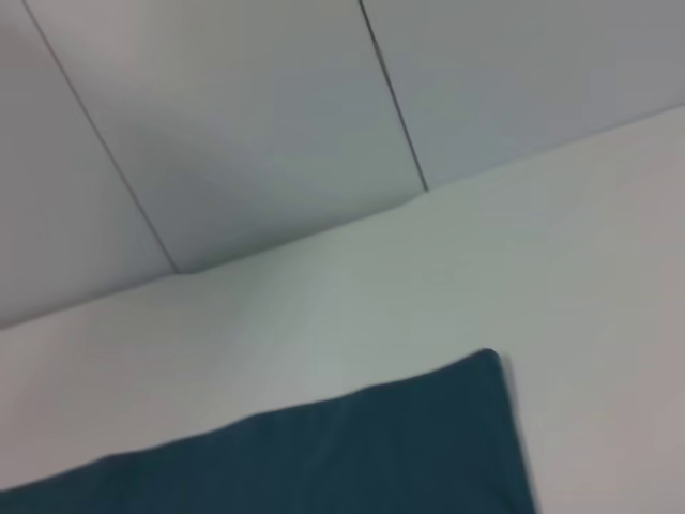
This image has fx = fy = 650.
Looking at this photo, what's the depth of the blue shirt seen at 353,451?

46.8 cm

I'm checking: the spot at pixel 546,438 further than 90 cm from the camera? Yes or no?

No

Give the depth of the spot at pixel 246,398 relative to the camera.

58.7 cm

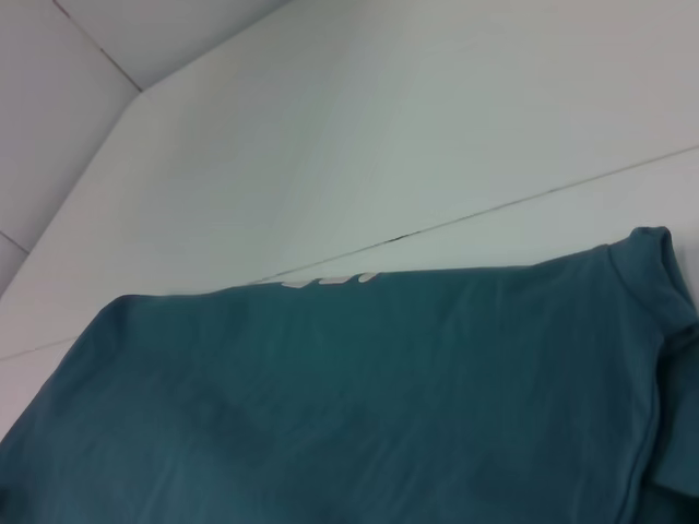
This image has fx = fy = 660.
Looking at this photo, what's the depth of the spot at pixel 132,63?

118.6 cm

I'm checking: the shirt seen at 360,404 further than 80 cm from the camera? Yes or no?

No

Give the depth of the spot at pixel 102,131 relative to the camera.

116.5 cm

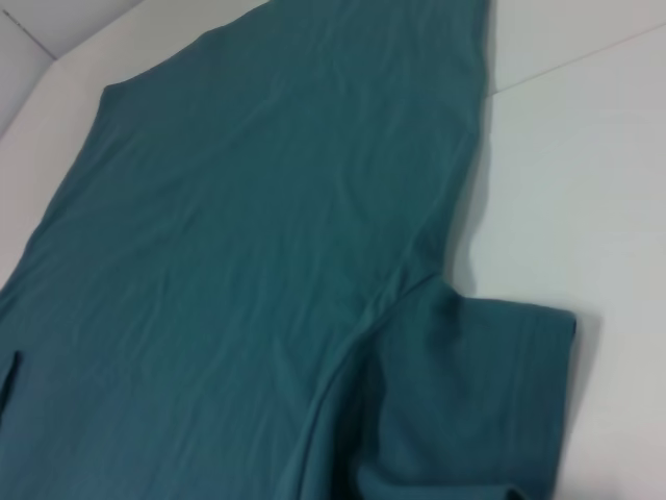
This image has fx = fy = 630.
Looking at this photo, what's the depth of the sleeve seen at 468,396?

27.3 cm

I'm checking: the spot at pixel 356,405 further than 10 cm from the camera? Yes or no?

Yes

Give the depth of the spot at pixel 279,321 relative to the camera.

37.5 cm

